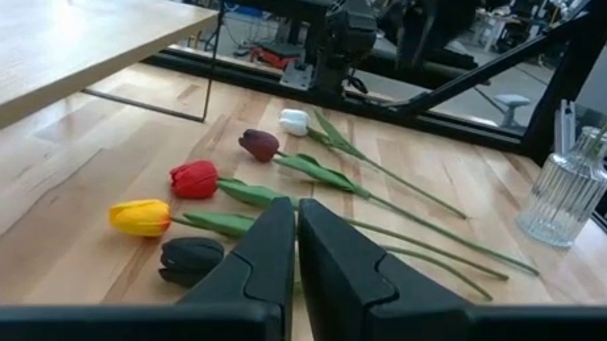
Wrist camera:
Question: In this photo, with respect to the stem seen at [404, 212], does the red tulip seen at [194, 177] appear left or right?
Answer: left

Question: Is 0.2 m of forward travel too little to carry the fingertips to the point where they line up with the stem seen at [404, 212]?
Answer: yes

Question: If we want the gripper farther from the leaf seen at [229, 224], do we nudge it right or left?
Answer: right

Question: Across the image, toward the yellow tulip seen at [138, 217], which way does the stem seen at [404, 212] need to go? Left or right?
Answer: left

